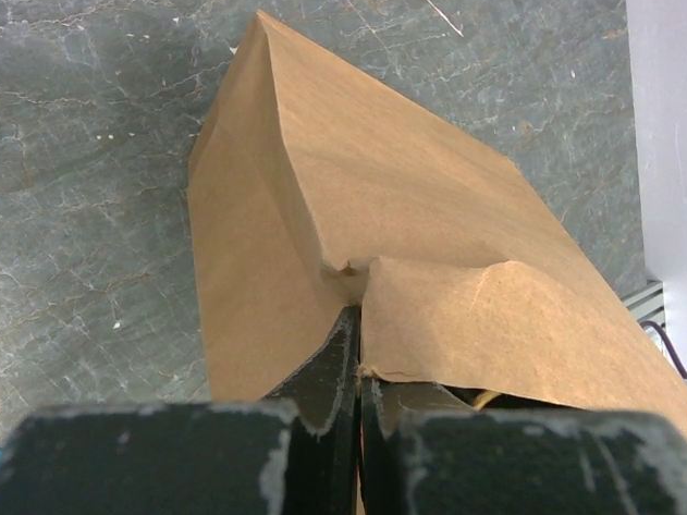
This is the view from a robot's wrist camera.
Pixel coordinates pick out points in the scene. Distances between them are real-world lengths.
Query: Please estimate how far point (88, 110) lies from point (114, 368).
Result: 18.0 centimeters
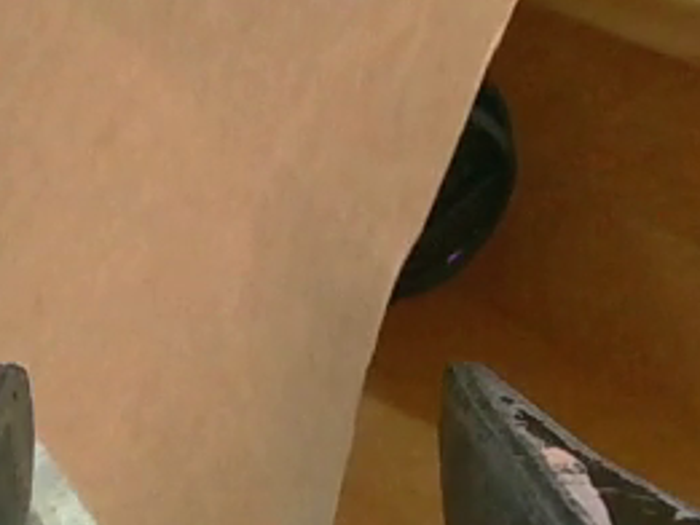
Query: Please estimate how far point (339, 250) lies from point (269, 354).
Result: 1.7 centimeters
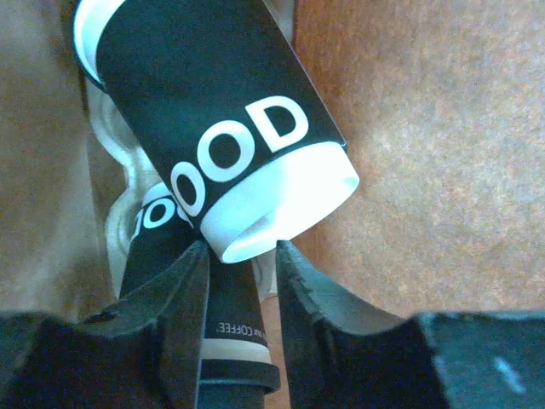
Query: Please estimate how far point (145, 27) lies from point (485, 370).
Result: 16.2 centimeters
